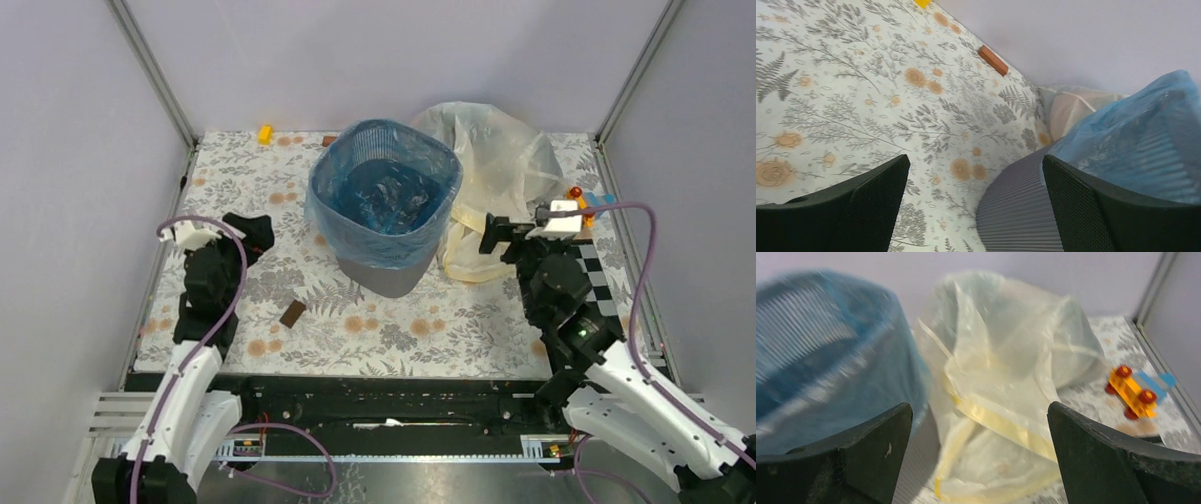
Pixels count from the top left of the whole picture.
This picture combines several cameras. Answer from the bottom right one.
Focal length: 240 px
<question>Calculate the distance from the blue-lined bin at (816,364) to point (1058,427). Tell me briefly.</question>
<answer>Around 0.422m, point to point.</answer>
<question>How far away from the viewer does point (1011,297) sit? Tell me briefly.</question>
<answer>About 0.429m.</answer>
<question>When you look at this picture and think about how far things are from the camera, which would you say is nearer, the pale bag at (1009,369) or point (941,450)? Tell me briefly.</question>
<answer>The nearer one is point (941,450).</answer>
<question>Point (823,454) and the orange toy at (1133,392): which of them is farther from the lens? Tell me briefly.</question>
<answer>The orange toy at (1133,392) is further.</answer>
